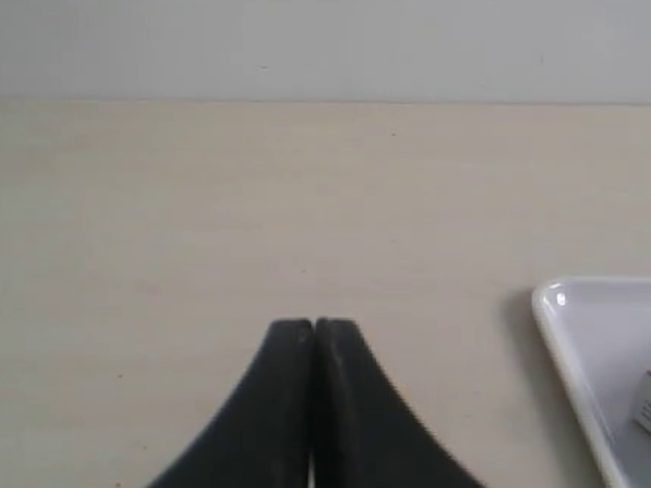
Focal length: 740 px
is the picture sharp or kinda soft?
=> a bit soft and blurry
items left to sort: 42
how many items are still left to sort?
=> 42 items
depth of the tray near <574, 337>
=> 424mm
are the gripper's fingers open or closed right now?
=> the gripper looks closed, with its two dark fingers together.
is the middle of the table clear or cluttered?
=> clear, nothing sitting there
